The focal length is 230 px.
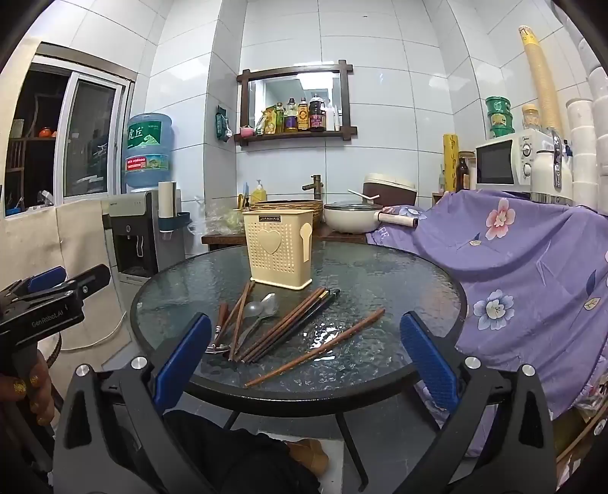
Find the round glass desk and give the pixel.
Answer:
(399, 274)

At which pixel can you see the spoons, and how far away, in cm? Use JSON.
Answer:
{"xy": [269, 307], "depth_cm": 36.8}

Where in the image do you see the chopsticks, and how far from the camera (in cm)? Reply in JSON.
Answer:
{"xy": [289, 327], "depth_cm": 33.1}

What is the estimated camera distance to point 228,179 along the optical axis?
1366mm

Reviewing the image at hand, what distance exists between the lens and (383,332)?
1.010 feet

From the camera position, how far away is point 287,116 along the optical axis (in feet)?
4.20

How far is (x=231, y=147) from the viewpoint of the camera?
4.501 ft

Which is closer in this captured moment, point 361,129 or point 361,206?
point 361,206

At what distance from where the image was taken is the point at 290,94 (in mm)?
1319

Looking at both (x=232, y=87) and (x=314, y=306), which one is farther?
(x=232, y=87)

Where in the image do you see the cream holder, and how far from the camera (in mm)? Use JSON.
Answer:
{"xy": [279, 249], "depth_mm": 467}

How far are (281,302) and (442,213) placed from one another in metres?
1.00

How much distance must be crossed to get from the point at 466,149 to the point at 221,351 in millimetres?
1545

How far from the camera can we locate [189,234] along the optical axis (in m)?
1.18

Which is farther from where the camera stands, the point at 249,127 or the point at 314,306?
the point at 249,127

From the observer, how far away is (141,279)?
956 mm

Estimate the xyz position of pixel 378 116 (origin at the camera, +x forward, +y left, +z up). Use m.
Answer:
(1.266, -0.474, 0.821)

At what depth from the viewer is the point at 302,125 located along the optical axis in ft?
4.18

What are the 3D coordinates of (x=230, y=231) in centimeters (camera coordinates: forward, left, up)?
(113.8, 37.1, 6.9)

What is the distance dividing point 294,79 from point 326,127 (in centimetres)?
46.2

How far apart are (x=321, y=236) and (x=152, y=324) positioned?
2.632 ft
